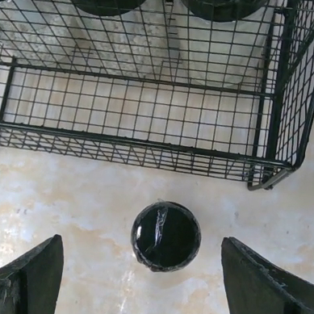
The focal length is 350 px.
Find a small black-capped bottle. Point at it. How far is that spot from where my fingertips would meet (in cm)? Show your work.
Where the fingertips would meet: at (141, 244), depth ≈ 14.9 cm
Small black-capped bottle: at (166, 236), depth ≈ 20.4 cm
Forward = object depth − fingertip depth = 20.4 − 14.9 = 5.5 cm
Right of the fingertips ≈ 1.3 cm
Down from the fingertips ≈ 0.3 cm
Total distance = √(forward² + right² + down²) = √(5.5² + 1.3² + 0.3²) = 5.7 cm
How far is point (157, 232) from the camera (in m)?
0.20
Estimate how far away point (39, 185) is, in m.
0.33
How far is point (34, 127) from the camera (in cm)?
20.8
